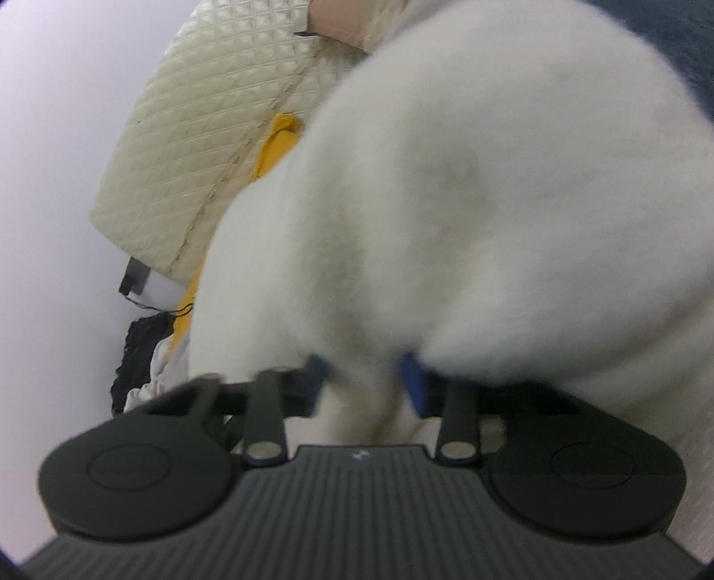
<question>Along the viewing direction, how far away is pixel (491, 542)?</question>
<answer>1.3 inches</answer>
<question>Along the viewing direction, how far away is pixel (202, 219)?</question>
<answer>33.0 inches</answer>
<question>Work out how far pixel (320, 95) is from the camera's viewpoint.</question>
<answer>29.5 inches</answer>
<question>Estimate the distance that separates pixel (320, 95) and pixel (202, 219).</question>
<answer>18.2 inches</answer>
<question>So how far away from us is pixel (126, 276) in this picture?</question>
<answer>37.6 inches</answer>
